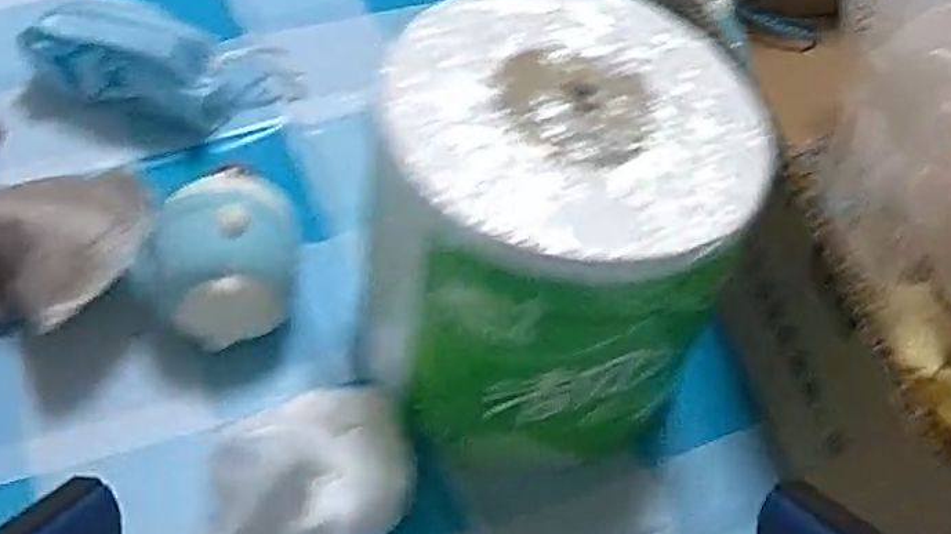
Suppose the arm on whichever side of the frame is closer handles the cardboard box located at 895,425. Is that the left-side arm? No.
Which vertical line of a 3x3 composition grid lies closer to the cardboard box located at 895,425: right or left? Right.
